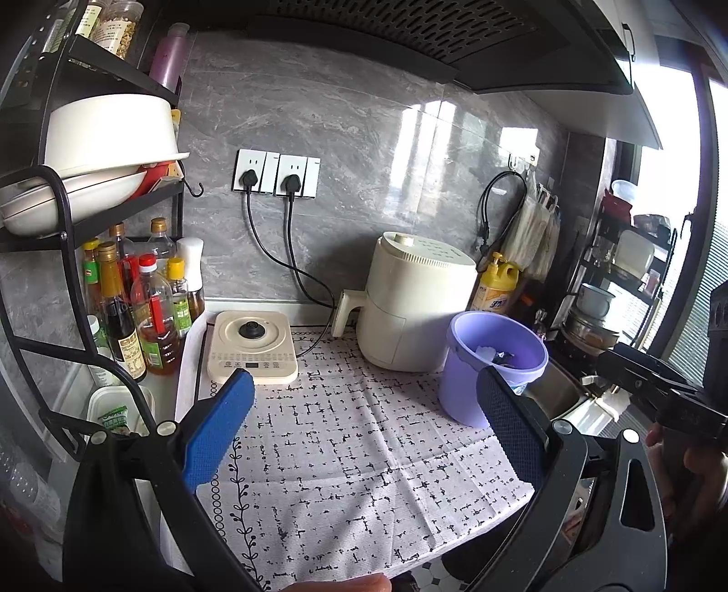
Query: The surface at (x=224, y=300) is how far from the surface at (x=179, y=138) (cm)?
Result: 38.3
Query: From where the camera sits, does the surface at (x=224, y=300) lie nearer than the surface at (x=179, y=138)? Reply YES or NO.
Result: NO.
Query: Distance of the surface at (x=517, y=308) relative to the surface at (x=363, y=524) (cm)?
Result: 87.9
